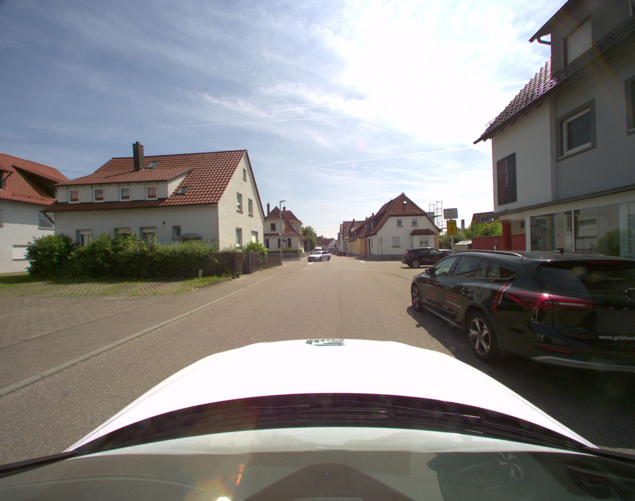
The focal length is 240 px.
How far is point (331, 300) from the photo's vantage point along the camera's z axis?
726 centimetres

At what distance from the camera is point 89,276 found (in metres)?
12.7

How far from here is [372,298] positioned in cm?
746

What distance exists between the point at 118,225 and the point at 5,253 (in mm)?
13552

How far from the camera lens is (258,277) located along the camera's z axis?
13.2 meters

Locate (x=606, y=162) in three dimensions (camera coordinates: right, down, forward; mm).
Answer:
(8270, -2491, 6904)

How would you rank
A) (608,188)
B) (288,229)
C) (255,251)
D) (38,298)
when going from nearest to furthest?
(608,188), (38,298), (255,251), (288,229)

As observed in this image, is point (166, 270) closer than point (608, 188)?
No

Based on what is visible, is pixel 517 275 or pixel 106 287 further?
pixel 106 287

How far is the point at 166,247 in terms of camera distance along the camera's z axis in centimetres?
1260

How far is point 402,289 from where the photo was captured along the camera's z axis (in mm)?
9299

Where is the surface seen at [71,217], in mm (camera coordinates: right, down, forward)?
(-16329, -2012, 15513)

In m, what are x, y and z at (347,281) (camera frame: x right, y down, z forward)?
(1.24, 1.56, 11.44)

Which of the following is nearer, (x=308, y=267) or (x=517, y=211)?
(x=517, y=211)

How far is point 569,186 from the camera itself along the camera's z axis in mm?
7982

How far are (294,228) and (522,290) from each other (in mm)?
44612

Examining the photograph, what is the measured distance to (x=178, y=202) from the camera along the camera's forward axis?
584 inches

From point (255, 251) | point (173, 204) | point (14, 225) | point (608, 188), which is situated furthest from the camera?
point (14, 225)

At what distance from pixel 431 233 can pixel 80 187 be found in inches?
1382

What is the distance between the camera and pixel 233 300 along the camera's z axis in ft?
24.8

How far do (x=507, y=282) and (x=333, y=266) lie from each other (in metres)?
19.8

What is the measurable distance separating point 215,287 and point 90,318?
4428 mm

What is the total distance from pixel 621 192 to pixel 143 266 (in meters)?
18.3
